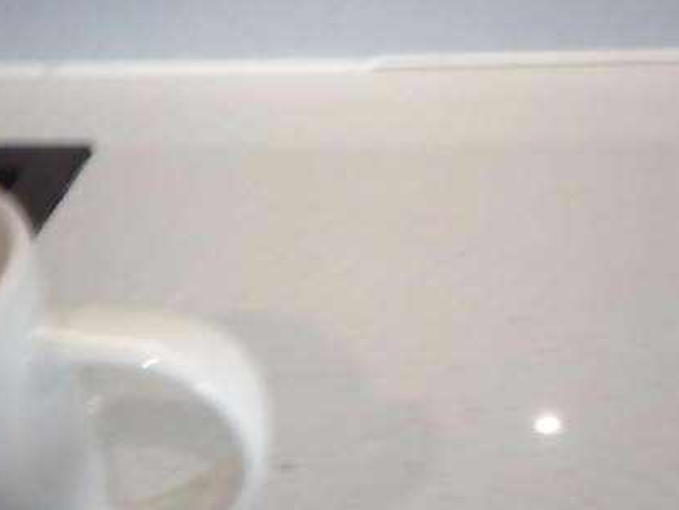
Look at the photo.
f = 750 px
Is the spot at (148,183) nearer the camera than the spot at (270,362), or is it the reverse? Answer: the spot at (270,362)
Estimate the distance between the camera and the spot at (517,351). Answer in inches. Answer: 9.4 in
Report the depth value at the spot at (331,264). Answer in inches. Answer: 11.1 in
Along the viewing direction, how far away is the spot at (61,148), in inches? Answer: 14.3 in
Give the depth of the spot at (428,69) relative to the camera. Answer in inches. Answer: 17.4 in
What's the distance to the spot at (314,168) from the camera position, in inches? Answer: 13.6 in
